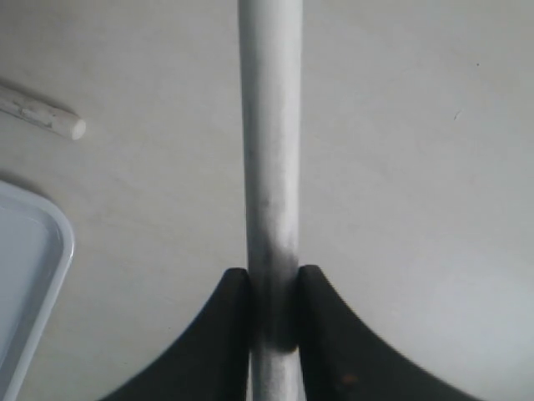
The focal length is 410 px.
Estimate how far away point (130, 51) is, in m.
0.259
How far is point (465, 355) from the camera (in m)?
0.309
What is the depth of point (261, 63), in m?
0.089
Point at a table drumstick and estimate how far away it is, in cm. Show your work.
Position in the image: (42, 116)
Endpoints: (36, 124), (45, 103)
Size in pixels = √((45 − 36)² + (124 − 103)²) = 23 px
True size ≈ 1.4 cm
Distance from the camera = focal length × true size / size in pixels = 410 × 1.4 / 23 = 25.0 cm
